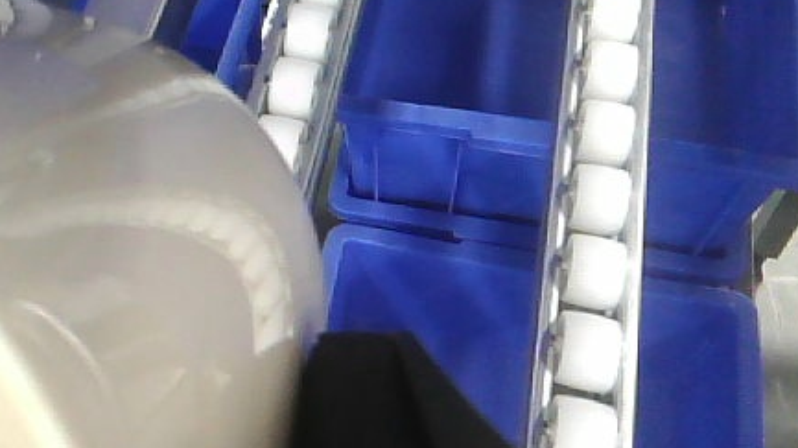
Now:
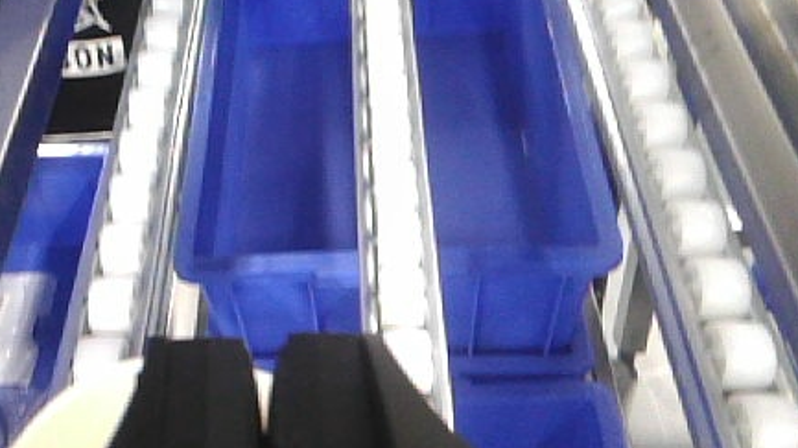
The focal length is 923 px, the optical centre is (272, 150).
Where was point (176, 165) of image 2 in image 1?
[358, 2]
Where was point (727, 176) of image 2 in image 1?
out of view
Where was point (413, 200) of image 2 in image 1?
[630, 88]
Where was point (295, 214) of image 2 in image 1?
[448, 61]
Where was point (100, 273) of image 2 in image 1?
[266, 111]
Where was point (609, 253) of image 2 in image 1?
out of view
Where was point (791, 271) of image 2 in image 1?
out of view
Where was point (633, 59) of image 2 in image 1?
out of view
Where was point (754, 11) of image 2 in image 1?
out of view
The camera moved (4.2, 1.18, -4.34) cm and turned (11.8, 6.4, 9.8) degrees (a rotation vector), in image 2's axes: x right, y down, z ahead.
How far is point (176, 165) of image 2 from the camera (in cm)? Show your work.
Same point in image 1: (358, 2)
Lens distortion: small
Without the rotation = (358, 2) rotated by (-11.8, -6.4, -9.8) degrees = (244, 189)
Parallax in x = 244 - 176 = 68 px
Pixels from centre = 244 - 272 = -28 px
Depth = (focal length * move right - pixels from centre * move ahead) / parallax = (923 * 4.2 - (-28) * (-4.34)) / 68 = (3876.6 - 121.52) / 68 = 3755.08 / 68 = 55.2 cm
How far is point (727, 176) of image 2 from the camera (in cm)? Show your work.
Same point in image 1: out of view, so can't triangulate
Depth by eye ≈ 50.1 cm
